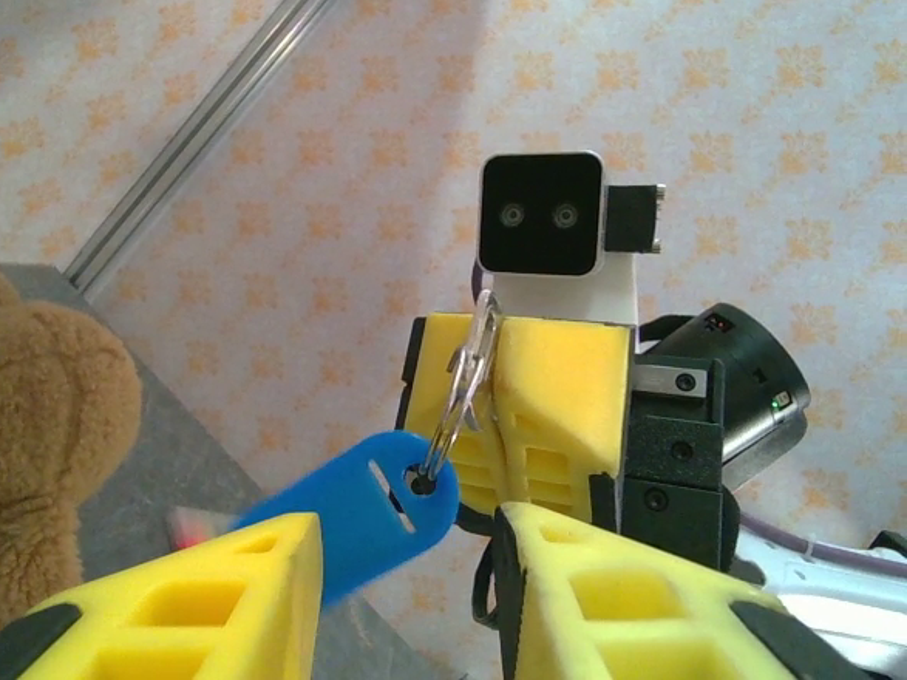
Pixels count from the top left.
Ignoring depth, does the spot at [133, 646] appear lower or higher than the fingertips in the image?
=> Lower
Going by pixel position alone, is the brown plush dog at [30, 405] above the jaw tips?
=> Yes
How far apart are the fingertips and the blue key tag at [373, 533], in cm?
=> 0.7 centimeters
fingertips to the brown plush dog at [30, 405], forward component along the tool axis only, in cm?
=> 17.5 centimeters
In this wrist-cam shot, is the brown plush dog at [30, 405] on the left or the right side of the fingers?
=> Left
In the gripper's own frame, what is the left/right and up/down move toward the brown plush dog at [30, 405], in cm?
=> Left 18.9 centimeters, down 10.0 centimeters
